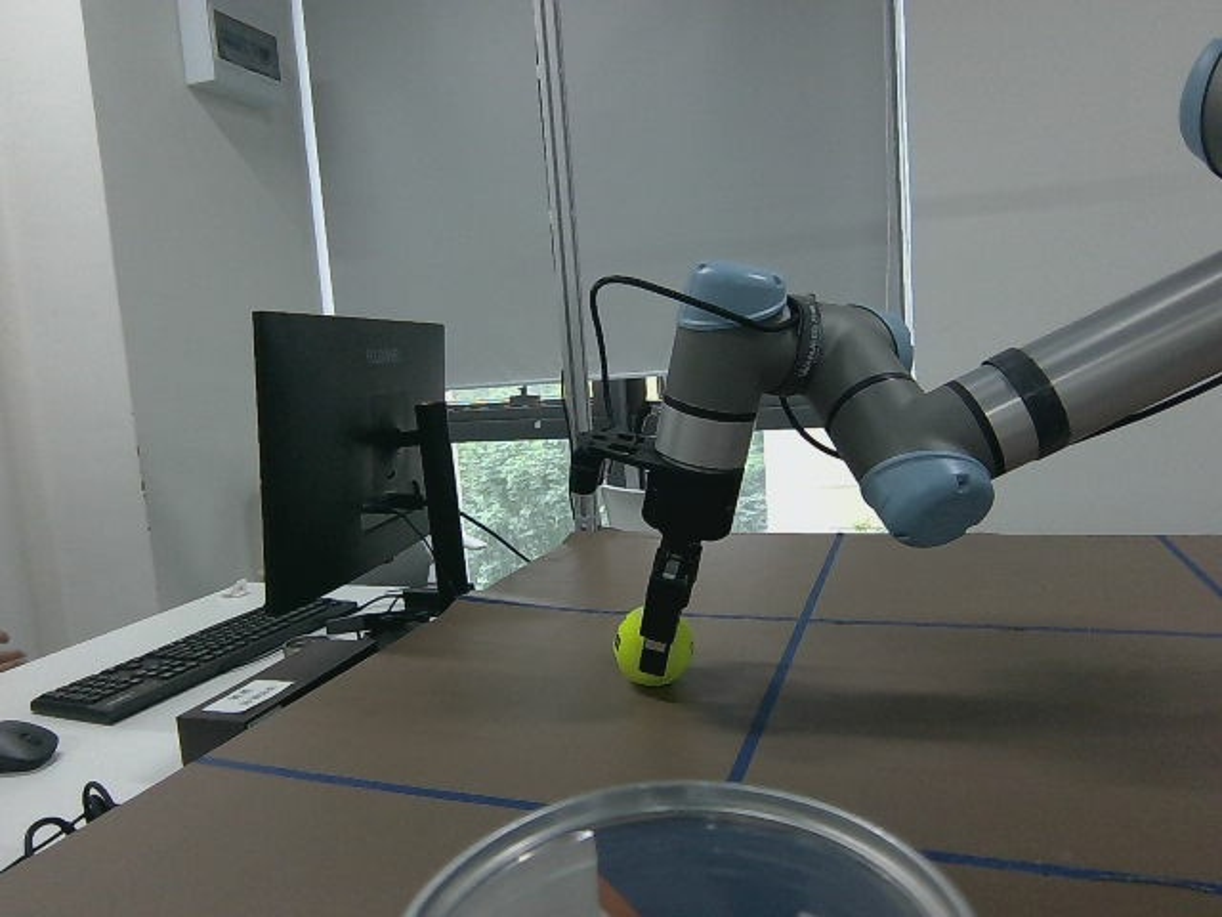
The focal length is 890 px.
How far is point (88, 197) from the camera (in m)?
1.993
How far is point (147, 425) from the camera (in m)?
2.070
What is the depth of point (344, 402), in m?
1.052
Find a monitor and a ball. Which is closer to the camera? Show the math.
Monitor: pixel (354, 434), depth ≈ 107.2 cm
Ball: pixel (631, 640), depth ≈ 74.0 cm
Comparison: 74.0 < 107.2
Closer to the camera: ball
